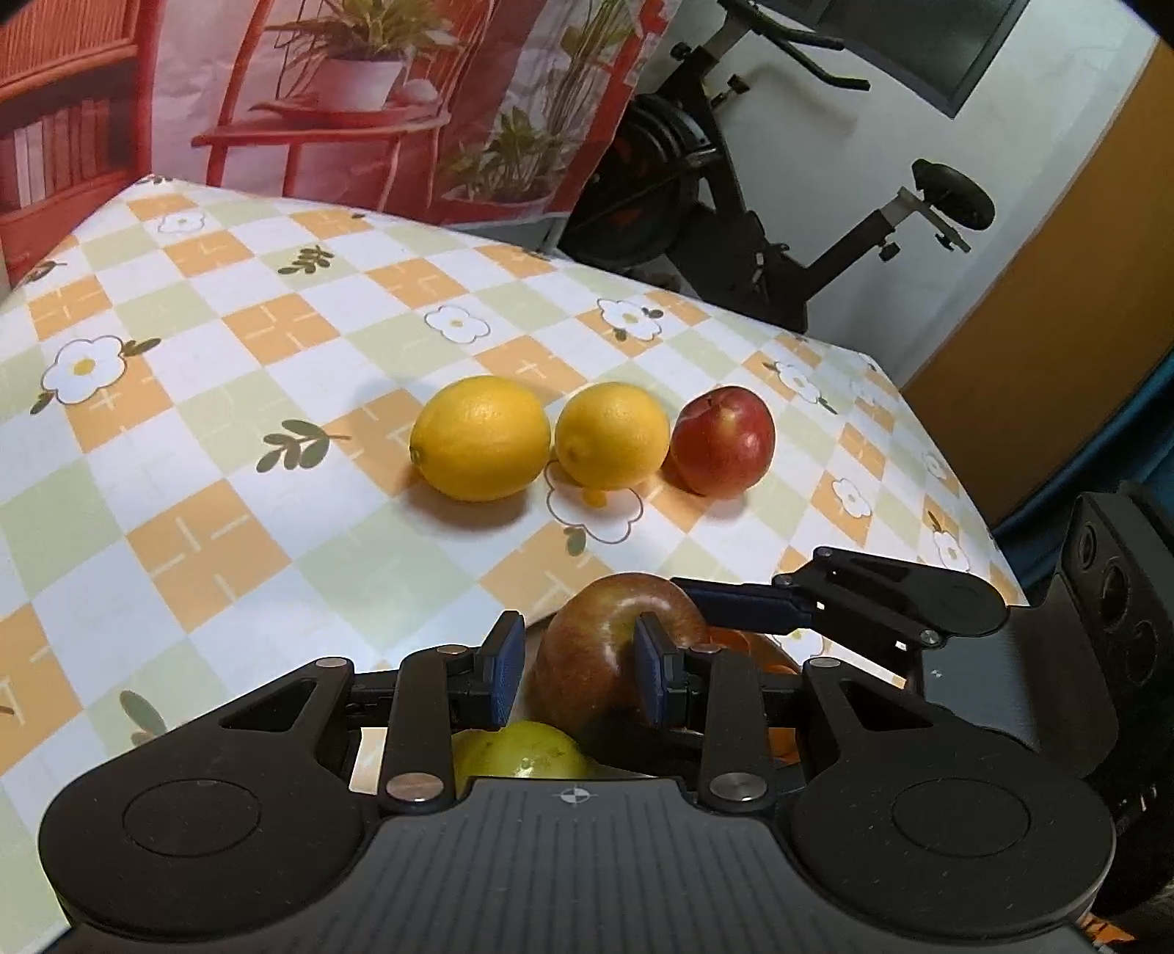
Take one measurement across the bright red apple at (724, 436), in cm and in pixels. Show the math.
Physical span ~ 6.6 cm
Opposite edges: (708, 498), (738, 387)
Apparent span = sqrt((738 - 708)**2 + (498 - 387)**2) = 115 px
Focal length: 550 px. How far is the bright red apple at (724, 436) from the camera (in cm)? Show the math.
Distance from the camera = focal length * physical span / apparent span = 550 * 6.6 / 115 = 31.6 cm
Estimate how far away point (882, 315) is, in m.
1.268
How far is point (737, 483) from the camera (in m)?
0.305
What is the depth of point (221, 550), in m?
0.190
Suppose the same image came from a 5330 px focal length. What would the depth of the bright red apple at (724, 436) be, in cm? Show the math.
Distance from the camera = focal length * physical span / apparent span = 5330 * 6.6 / 115 = 305.9 cm
